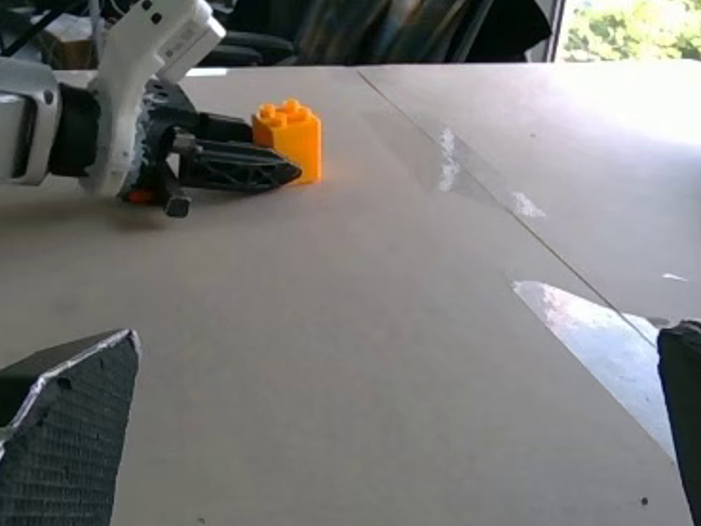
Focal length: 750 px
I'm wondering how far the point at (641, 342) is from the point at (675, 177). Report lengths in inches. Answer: 9.1 in
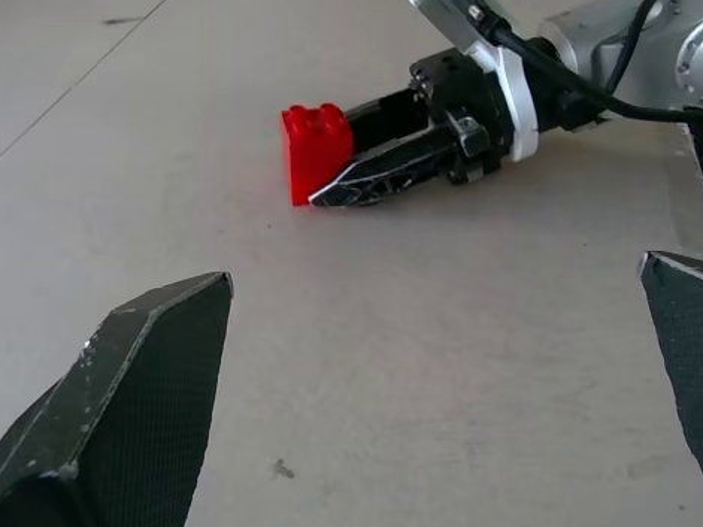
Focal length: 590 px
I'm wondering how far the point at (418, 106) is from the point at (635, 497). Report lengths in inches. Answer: 8.2 in
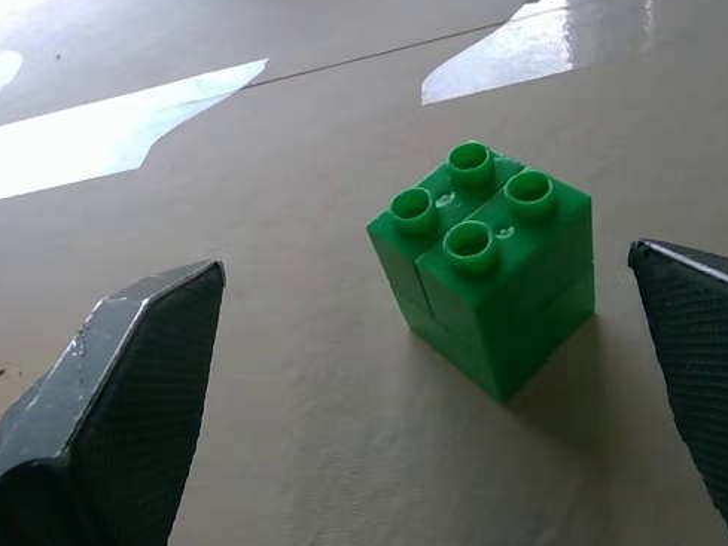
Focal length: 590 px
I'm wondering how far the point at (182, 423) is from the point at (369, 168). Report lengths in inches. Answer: 5.7 in
